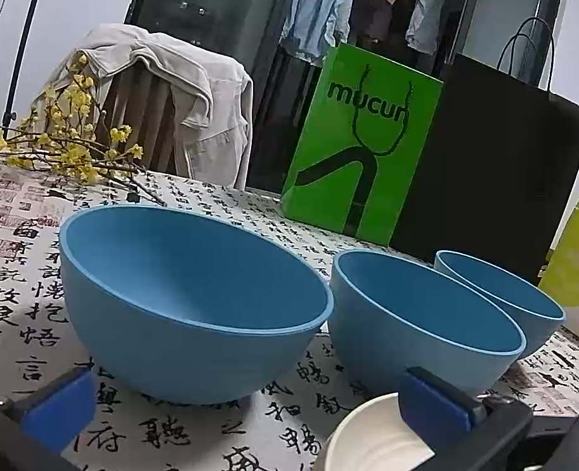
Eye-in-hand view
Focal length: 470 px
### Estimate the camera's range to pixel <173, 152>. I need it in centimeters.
~130.9 centimeters

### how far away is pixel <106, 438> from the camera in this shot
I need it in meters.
~0.195 meters

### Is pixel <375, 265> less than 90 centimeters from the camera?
yep

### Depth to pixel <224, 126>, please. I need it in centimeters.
~130.4 centimeters

